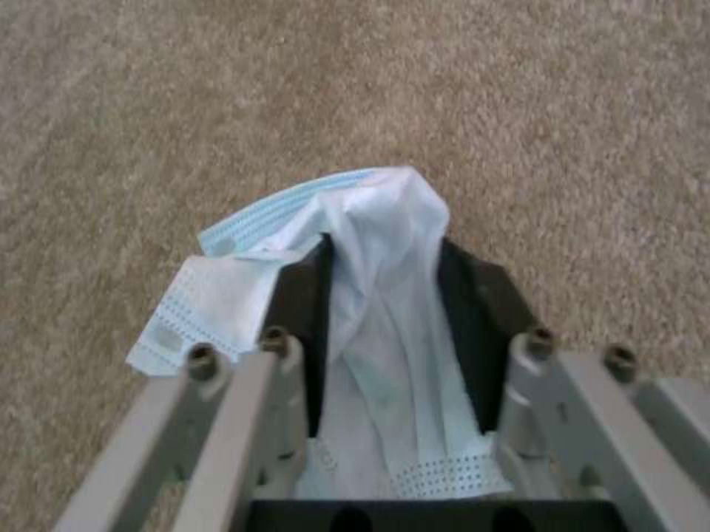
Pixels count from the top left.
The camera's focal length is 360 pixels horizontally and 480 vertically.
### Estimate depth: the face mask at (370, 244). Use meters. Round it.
0.12 m

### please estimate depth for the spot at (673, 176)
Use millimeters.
134 mm

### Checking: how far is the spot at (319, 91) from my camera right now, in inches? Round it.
7 in

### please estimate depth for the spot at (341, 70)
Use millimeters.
170 mm

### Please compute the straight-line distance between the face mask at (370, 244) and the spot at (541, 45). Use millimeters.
109 mm

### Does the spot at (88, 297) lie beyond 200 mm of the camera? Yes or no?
No

